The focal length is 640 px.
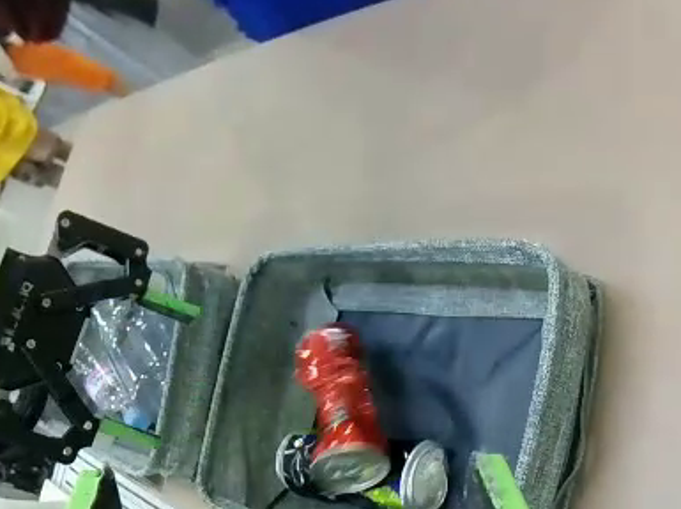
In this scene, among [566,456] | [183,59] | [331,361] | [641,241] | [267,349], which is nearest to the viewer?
[566,456]

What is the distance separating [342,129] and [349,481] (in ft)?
1.244

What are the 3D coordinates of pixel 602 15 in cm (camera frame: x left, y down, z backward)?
(-22.5, -20.5, -49.1)

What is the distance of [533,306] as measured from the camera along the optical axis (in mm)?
432

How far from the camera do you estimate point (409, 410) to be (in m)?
0.482

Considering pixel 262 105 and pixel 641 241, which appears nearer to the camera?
pixel 641 241

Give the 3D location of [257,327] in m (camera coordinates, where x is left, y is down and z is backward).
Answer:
(0.072, 0.063, -0.549)

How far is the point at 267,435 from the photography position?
55.0 centimetres

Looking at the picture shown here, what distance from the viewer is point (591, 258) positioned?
17.04 inches

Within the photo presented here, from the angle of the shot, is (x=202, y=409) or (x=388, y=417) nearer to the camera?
(x=388, y=417)

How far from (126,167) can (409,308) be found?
2.185 feet

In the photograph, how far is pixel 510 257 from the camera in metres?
0.385

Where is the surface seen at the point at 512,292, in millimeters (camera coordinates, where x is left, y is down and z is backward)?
(-123, 26, -447)

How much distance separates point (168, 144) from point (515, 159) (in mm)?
584

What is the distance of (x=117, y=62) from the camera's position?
2.254m

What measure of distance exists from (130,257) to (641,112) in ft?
1.235

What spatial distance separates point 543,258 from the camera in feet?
1.184

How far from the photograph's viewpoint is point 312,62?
0.747 metres

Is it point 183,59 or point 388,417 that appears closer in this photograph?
point 388,417

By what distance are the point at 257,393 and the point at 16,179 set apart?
250.2cm

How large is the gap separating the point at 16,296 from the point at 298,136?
0.449m

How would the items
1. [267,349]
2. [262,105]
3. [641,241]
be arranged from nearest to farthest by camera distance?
[641,241], [267,349], [262,105]

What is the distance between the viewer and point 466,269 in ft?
1.418
